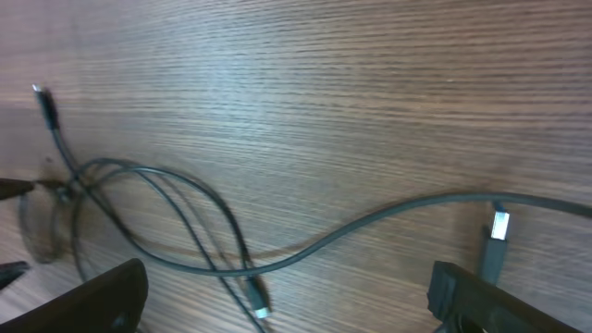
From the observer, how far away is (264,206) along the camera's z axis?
0.624 ft

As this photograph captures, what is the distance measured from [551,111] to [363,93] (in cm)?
7.9

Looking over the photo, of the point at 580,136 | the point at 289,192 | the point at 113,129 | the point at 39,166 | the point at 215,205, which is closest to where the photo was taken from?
the point at 580,136

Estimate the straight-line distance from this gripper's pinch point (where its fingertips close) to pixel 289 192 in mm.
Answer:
88

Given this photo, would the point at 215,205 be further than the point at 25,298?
No

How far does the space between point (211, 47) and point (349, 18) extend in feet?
0.293

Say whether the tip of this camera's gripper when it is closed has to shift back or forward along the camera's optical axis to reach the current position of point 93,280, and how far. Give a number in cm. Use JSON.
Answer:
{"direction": "back", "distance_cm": 2.0}

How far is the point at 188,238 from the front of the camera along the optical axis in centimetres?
22.3

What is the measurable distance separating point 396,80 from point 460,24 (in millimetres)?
35

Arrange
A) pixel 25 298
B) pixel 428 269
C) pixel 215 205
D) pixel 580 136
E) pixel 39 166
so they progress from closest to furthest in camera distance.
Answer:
pixel 580 136, pixel 428 269, pixel 215 205, pixel 39 166, pixel 25 298

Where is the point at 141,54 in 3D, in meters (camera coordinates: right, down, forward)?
(-0.110, -0.081, 0.217)

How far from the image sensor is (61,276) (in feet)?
1.012

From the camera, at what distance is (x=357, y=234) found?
0.548ft

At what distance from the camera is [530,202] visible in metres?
0.131

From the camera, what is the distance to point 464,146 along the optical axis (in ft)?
0.456

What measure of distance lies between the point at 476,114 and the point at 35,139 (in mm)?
373

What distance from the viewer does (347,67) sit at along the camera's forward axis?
0.514ft

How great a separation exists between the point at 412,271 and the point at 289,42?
0.141m

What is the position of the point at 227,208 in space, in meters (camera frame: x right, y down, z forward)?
(-0.045, 0.029, 0.203)

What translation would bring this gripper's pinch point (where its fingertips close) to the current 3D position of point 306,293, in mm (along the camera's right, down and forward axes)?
(9, 45, 91)

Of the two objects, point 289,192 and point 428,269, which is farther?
point 289,192

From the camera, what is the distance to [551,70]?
0.401ft

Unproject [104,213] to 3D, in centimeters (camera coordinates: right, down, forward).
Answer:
(-16.7, 4.2, 26.2)

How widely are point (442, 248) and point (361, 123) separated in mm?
75

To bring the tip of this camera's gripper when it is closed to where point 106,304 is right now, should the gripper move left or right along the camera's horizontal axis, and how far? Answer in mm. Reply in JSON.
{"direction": "left", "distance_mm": 46}

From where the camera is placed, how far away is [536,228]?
0.132 m
